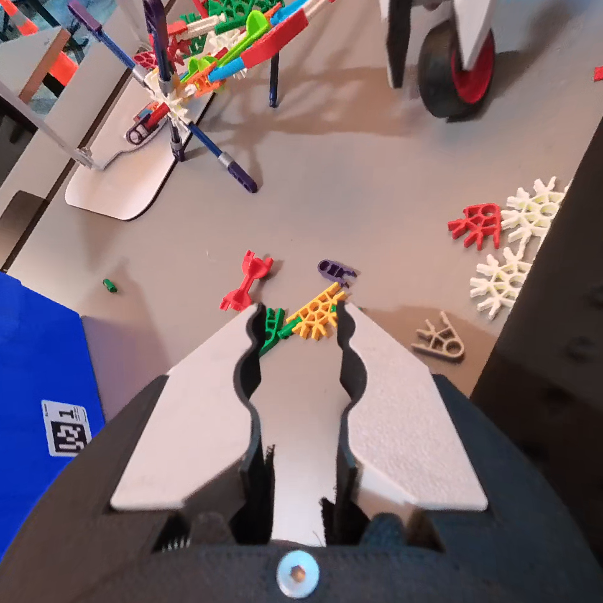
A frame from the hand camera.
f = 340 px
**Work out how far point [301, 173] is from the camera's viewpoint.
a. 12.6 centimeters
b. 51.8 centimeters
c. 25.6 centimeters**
c.

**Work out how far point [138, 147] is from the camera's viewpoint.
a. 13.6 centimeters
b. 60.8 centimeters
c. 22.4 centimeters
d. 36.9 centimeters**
d.

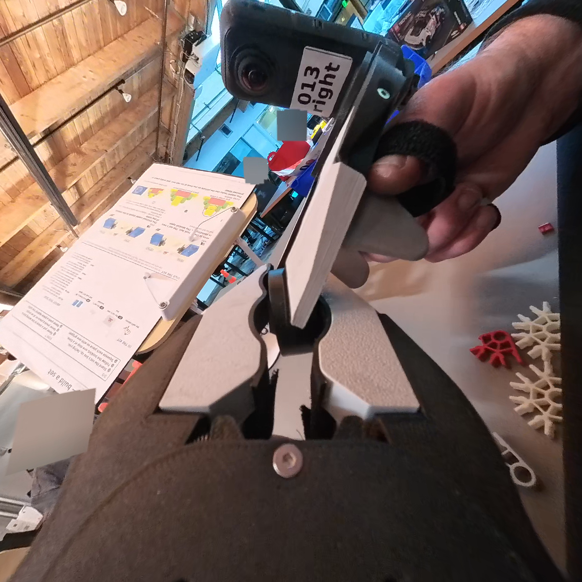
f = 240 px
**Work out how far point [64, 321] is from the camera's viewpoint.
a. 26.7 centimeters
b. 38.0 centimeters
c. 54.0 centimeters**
b.

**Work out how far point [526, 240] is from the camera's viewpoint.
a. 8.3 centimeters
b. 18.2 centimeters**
b.

